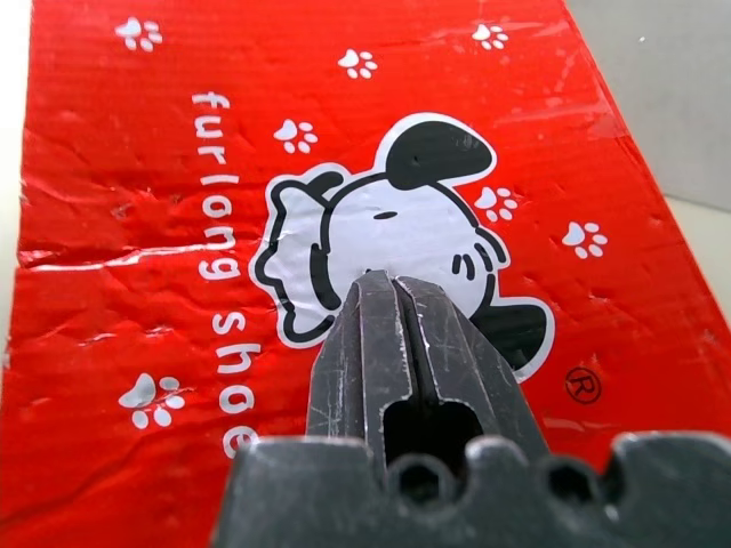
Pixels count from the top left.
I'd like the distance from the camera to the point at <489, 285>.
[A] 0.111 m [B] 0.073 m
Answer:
[A] 0.111 m
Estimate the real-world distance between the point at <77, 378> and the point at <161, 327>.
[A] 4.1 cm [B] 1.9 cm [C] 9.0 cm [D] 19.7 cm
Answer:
[B] 1.9 cm
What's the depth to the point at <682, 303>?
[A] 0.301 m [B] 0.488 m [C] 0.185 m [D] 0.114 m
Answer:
[D] 0.114 m
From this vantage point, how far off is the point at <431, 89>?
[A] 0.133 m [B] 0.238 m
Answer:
[A] 0.133 m
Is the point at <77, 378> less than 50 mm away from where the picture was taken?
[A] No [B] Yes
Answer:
[A] No
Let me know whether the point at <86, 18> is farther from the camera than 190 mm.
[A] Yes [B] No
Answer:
[B] No
